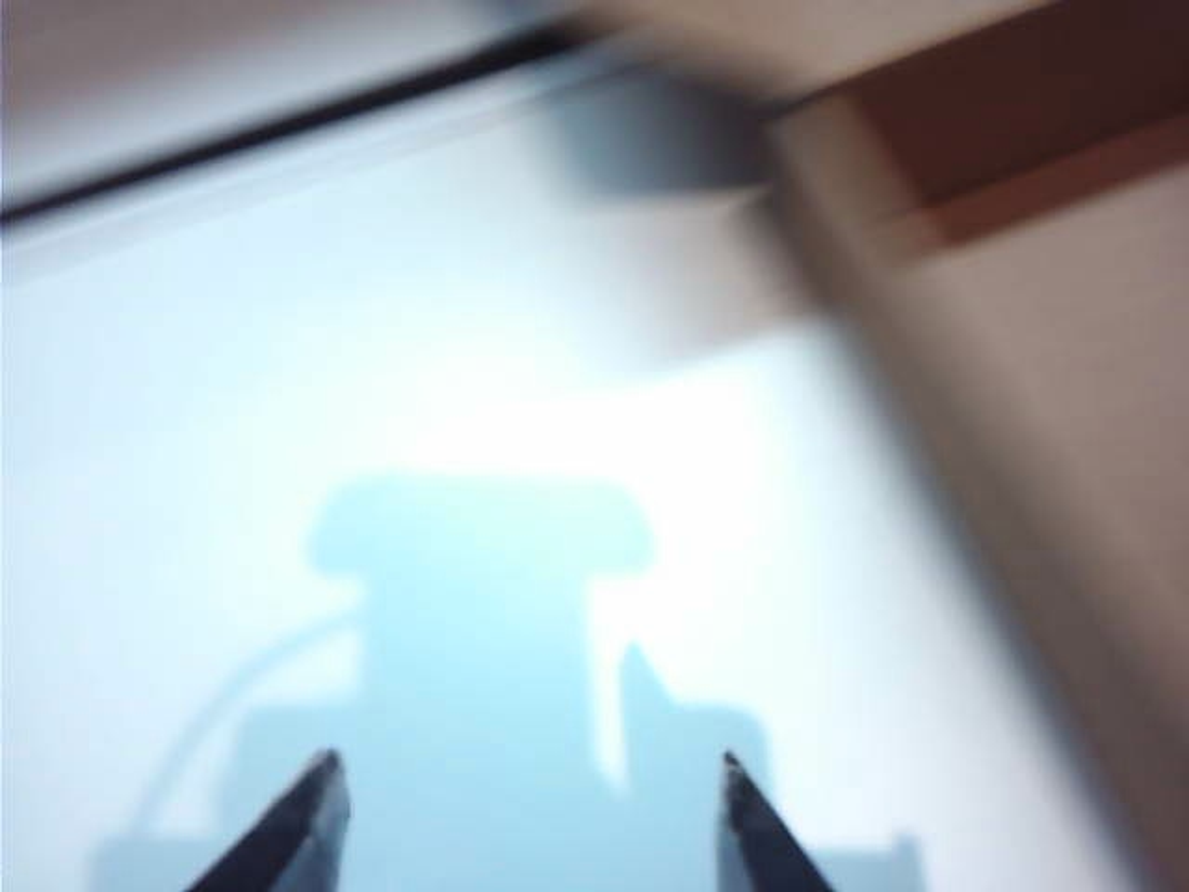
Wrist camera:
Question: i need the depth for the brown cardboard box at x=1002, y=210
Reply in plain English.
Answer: The brown cardboard box at x=1002, y=210 lies at roughly 23.1 centimetres from the camera.

